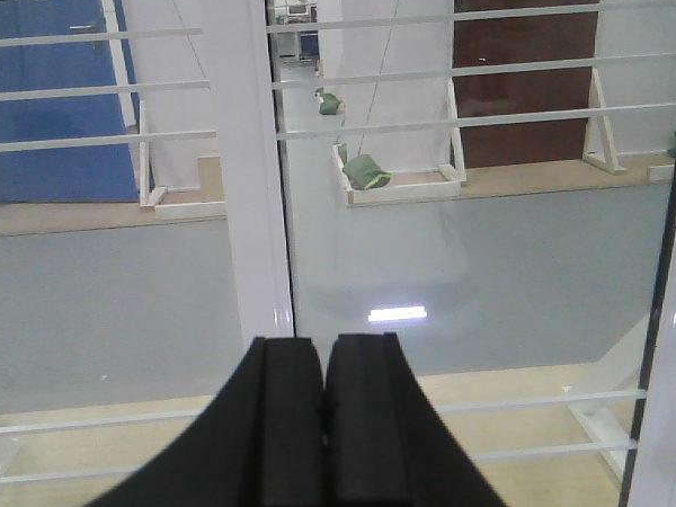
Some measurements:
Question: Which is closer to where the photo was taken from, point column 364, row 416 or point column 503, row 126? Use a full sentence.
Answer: Of point column 364, row 416 and point column 503, row 126, the shallower in depth is point column 364, row 416.

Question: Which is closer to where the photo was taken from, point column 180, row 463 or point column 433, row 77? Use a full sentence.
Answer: Of point column 180, row 463 and point column 433, row 77, the shallower in depth is point column 180, row 463.

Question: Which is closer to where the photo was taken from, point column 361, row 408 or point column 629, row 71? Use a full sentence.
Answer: Of point column 361, row 408 and point column 629, row 71, the shallower in depth is point column 361, row 408.

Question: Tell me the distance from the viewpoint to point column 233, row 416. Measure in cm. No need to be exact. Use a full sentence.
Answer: From the viewpoint of this photo, point column 233, row 416 is 9 centimetres away.

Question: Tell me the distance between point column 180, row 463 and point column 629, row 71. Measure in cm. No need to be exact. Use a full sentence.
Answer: distance from point column 180, row 463 to point column 629, row 71 is roughly 75 centimetres

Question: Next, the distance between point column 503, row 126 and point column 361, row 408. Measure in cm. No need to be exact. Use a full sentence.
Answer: The 3D distance between point column 503, row 126 and point column 361, row 408 comes to 65 centimetres.

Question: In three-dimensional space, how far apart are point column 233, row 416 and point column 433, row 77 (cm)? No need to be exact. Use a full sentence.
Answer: Point column 233, row 416 and point column 433, row 77 sit about 61 centimetres from each other.

